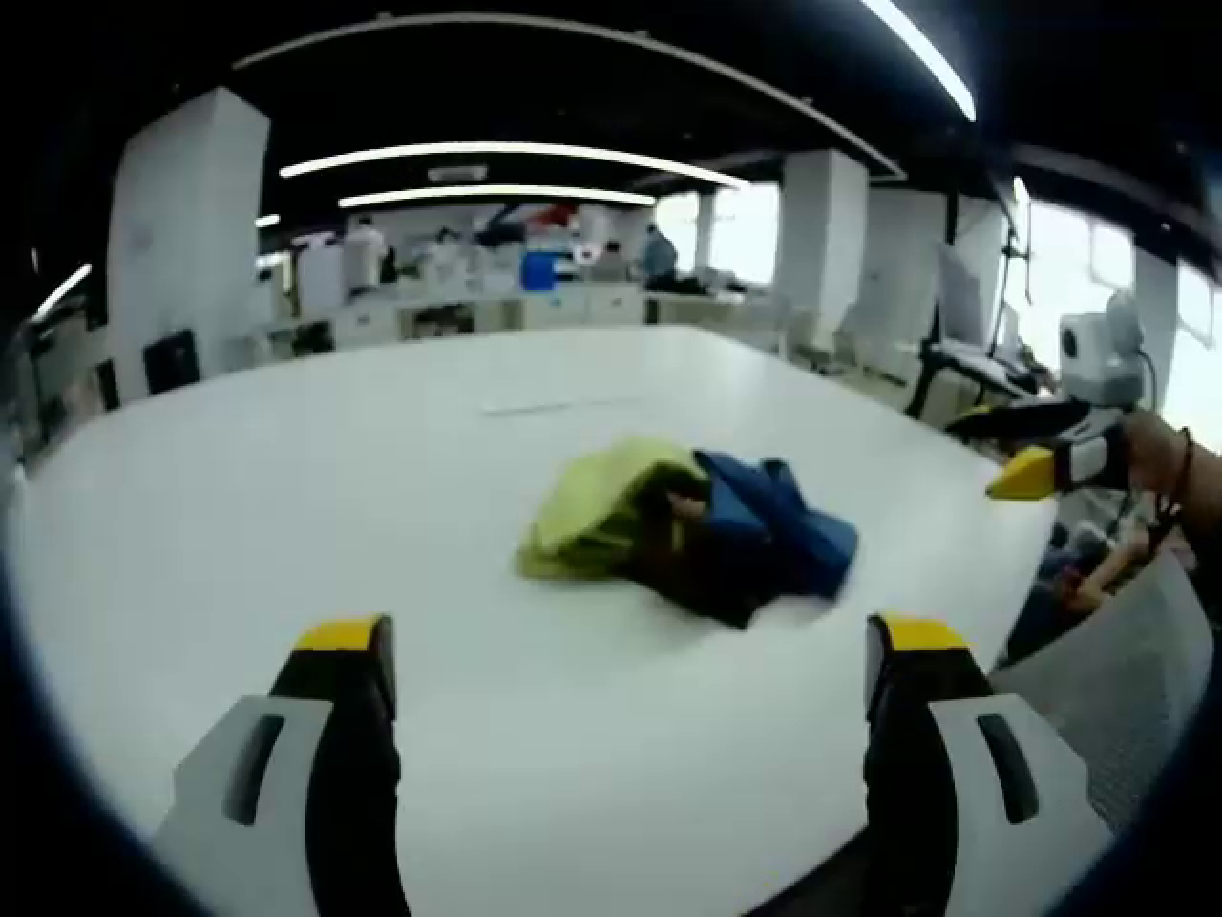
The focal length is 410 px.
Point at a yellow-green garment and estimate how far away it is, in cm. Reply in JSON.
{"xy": [583, 530], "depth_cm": 26.7}
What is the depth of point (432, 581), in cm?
25.4
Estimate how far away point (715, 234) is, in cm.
540.0
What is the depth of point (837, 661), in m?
0.207
